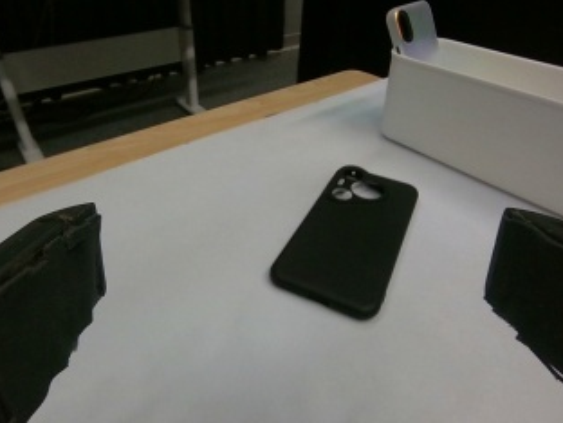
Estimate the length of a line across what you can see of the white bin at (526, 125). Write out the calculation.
Physical span ≈ 13.3 cm
Edge pixels: (492, 185), (541, 62)
Span in pixels = sqrt((541 - 492)^2 + (185 - 62)^2) = 132 px
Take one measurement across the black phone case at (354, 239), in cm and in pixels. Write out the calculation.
Physical span ≈ 7.4 cm
Edge pixels: (304, 219), (396, 257)
Span in pixels = sqrt((396 - 304)^2 + (257 - 219)^2) = 100 px
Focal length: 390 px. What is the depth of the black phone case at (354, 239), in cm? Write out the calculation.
Depth = focal length * physical span / span in pixels = 390 * 7.4 / 100 = 28.9 cm
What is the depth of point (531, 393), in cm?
21.6
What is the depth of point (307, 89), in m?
0.613
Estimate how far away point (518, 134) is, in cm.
33.4
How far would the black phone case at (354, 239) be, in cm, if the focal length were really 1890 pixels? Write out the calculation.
Depth = focal length * physical span / span in pixels = 1890 * 7.4 / 100 = 139.9 cm
